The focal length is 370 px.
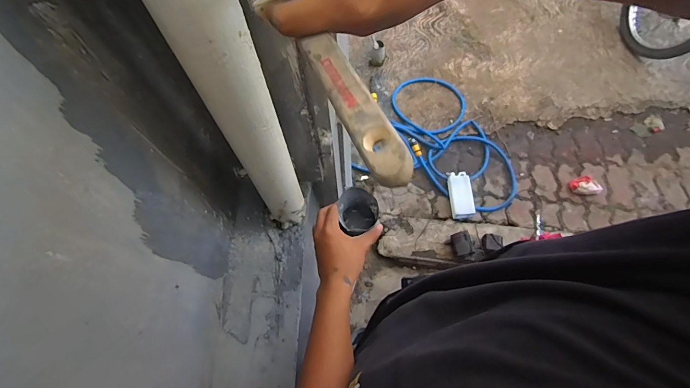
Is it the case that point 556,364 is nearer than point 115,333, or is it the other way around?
point 556,364

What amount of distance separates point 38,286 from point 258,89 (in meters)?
0.27

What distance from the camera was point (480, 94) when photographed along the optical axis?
1.91m

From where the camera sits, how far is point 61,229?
0.32 metres

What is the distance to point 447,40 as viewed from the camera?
2.10 metres

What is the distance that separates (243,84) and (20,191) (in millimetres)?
211

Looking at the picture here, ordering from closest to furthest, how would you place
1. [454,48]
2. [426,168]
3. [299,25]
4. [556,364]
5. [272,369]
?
[299,25], [556,364], [272,369], [426,168], [454,48]

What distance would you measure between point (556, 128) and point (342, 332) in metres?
1.78

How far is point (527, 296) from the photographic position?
1.041 feet

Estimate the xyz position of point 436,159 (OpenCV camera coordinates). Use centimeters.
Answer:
(45.2, -17.1, 179.6)

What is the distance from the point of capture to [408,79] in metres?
2.02

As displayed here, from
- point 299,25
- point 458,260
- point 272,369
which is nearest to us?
point 299,25

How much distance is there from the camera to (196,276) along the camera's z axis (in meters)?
0.59

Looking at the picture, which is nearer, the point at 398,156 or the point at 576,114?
the point at 398,156

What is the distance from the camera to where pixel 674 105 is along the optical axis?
6.120 feet

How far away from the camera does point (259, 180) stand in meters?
0.61

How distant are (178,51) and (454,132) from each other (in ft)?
5.49

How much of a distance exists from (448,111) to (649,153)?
3.228 feet

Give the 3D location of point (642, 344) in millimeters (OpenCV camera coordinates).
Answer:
(178, 90, 219)

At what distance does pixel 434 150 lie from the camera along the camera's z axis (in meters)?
1.77

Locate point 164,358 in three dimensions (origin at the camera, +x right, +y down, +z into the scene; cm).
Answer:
(-24.4, 22.2, 49.5)

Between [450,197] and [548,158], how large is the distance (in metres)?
0.56

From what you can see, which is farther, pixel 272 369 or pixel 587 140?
pixel 587 140
